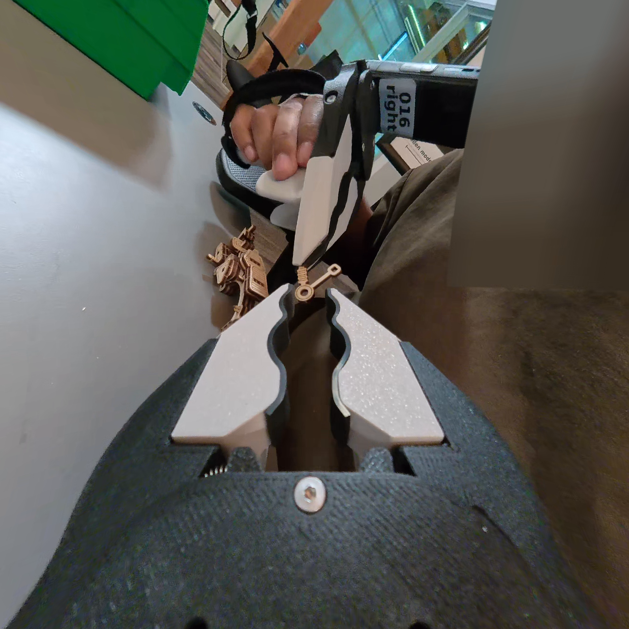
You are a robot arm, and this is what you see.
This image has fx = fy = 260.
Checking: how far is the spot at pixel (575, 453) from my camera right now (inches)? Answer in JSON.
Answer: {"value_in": 5.0}
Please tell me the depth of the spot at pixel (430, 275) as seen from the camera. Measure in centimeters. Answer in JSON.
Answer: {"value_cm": 21.4}
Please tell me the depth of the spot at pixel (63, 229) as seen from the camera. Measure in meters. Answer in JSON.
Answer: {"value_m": 0.134}
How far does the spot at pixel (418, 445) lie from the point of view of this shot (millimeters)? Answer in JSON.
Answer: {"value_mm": 63}
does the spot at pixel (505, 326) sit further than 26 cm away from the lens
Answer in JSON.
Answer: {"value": false}
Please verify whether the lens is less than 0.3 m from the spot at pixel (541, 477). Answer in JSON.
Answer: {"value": true}
